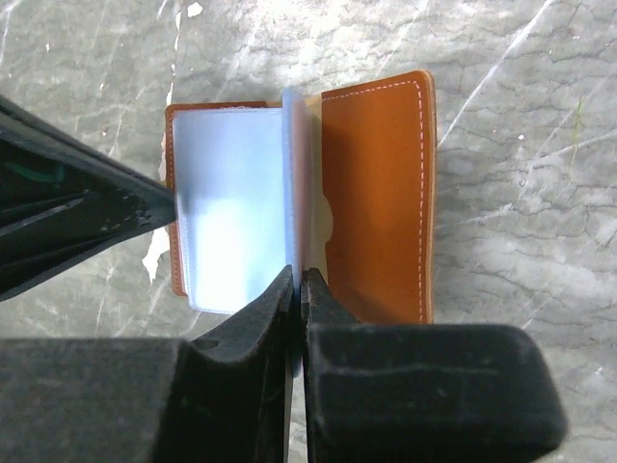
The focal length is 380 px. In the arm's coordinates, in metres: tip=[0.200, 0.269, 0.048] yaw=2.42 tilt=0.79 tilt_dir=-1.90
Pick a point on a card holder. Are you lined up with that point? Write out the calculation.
Card holder: at (337, 188)
Going straight down, the gripper lands at: (338, 251)
Error right in the image ≈ 0.010 m
Error up in the image ≈ 0.033 m
Image right, in the arm's axes = (cos(yaw), sin(yaw)) = (cos(2.42), sin(2.42)) = (-0.751, 0.661)
Image up, in the arm's axes = (-sin(yaw), cos(yaw)) = (-0.661, -0.751)
Move = error right × image right + error up × image up = 0.010 × (-0.751, 0.661) + 0.033 × (-0.661, -0.751) = (-0.029, -0.018) m
Goal = tip + move = (0.200, 0.269) + (-0.029, -0.018) = (0.171, 0.251) m
Length of the move = √((-0.029)² + (-0.018)²) = 0.034 m
Lined up (within 0.02 m)? 0.034 ≥ 0.02, so no
